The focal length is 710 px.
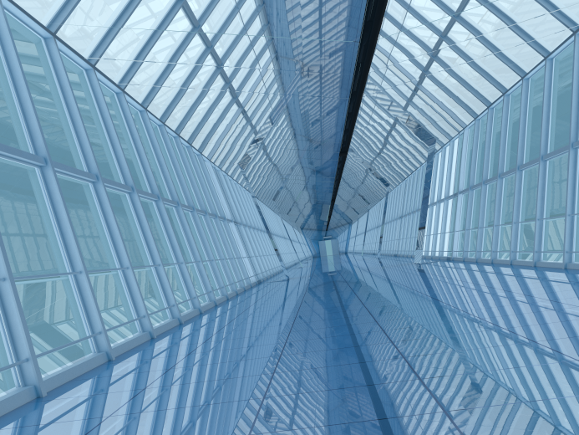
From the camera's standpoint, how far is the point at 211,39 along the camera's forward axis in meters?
10.1

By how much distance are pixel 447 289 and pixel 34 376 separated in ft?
25.9

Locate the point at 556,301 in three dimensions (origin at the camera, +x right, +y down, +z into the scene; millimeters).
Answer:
(3005, 889, 8561)

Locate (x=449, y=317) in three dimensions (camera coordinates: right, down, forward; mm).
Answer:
(1746, 1028, 8303)

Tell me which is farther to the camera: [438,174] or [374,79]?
[438,174]

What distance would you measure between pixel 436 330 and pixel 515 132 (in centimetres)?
2804

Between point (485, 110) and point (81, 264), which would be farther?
point (485, 110)

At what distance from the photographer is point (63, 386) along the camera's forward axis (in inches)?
266

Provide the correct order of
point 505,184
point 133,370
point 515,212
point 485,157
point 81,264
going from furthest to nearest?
point 505,184
point 485,157
point 515,212
point 81,264
point 133,370

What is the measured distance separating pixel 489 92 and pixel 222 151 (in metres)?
8.99

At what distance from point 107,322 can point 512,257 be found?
42.9 feet

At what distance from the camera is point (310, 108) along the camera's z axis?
14.9m

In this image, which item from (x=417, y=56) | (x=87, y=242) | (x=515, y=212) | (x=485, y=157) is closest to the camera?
(x=417, y=56)

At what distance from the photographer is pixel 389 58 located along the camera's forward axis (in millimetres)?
11050

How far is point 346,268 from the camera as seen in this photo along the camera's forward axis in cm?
3139

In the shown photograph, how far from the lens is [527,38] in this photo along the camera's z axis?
13.1 meters

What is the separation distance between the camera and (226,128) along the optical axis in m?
18.5

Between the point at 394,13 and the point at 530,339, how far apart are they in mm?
4340

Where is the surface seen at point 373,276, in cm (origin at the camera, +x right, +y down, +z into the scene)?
(235, 153, 2088)

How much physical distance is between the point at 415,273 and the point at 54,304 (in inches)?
550

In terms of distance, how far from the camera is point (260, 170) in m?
28.6

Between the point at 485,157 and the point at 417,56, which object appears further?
the point at 485,157

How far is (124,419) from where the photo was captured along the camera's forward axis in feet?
16.1
